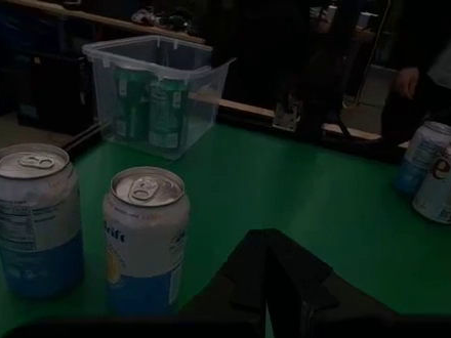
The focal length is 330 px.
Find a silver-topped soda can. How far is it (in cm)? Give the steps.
Pixel: (434, 136)
Endpoints: (397, 188), (442, 123)
Size in the image = sqrt((442 - 397)^2 + (188 - 123)^2) = 79 px
Real size ≈ 12.6 cm
Depth = focal length * real size / size in the image = 330 * 12.6 / 79 = 52.6 cm
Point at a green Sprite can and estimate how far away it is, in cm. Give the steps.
Pixel: (132, 78)
Endpoints: (116, 102), (148, 105)
Size in the image = sqrt((148 - 116)^2 + (105 - 102)^2) = 32 px
Real size ≈ 5.1 cm
Depth = focal length * real size / size in the image = 330 * 5.1 / 32 = 52.6 cm
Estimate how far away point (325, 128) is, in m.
0.751
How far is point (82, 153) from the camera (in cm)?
51.7
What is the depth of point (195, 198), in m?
0.465
